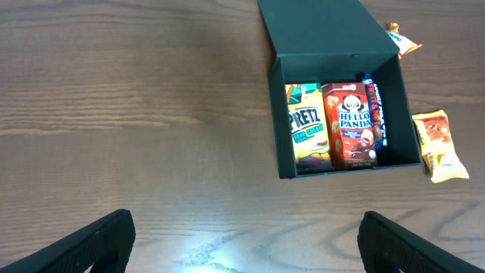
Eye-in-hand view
Q: side-to-side offset of the box seen at (x=332, y=44) from fingertips
[a] 14 centimeters to the right [b] 14 centimeters to the left
A: [a] 14 centimeters to the right
Q: which way in the cam pic up or down so the jaws face the box seen at (x=332, y=44)
[a] down [b] up
A: [b] up
Q: how far forward along the gripper's pointing direction is the box seen at (x=332, y=44) relative to the finger tips
[a] 61 centimeters [b] 108 centimeters [c] 34 centimeters
A: [c] 34 centimeters
